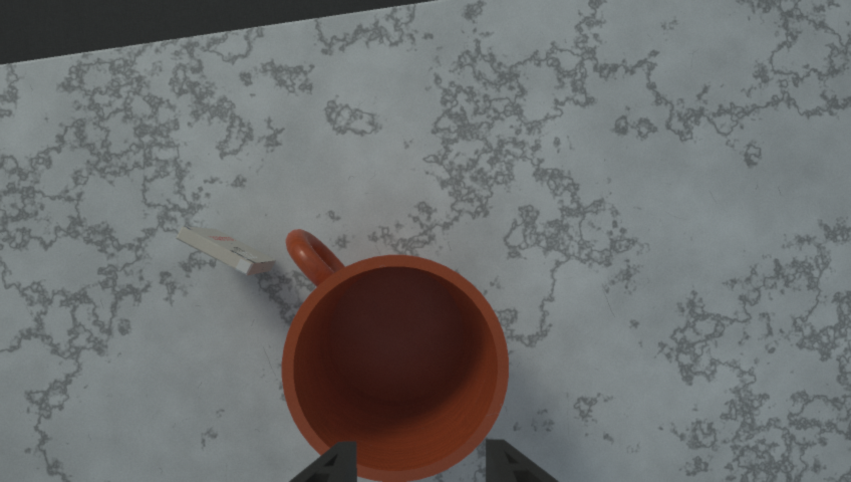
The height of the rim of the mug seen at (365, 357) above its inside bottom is 0.092 meters.
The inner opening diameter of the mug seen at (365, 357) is 0.083 meters.
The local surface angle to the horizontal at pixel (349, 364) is 0°.
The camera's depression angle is 87°.
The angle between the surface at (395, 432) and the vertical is 3°.
